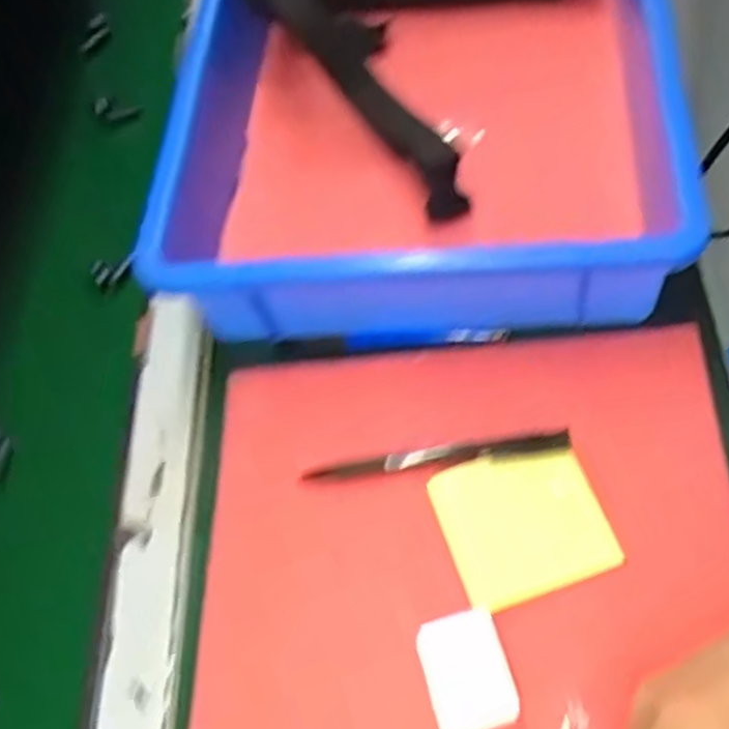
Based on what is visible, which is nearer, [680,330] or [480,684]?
[480,684]

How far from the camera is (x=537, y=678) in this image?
326 mm

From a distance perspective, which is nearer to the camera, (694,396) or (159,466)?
(694,396)

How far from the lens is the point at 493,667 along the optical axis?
31.1cm

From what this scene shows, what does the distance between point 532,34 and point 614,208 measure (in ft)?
0.535

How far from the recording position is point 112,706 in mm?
360

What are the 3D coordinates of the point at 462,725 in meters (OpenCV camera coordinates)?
(0.041, 0.153, 0.301)

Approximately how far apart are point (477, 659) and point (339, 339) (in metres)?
0.202

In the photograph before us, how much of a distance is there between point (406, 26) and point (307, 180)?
0.129 meters

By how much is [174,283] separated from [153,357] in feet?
0.262

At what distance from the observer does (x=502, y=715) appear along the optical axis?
0.985ft

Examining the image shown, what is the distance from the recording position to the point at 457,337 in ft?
1.417

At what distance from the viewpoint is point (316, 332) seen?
44.6 cm

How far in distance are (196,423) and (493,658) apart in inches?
8.25

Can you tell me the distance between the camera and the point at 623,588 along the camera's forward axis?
33.4cm

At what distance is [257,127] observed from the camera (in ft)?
1.846

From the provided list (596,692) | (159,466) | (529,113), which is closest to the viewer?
(596,692)

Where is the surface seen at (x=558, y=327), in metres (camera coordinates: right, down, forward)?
(0.110, -0.020, 0.420)

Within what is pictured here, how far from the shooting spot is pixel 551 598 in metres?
0.339

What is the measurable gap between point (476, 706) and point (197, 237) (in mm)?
453

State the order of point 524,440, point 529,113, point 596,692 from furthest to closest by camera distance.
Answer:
1. point 529,113
2. point 524,440
3. point 596,692

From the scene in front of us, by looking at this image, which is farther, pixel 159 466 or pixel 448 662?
pixel 159 466

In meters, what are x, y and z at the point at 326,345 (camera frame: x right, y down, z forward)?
(-0.021, -0.010, 0.446)
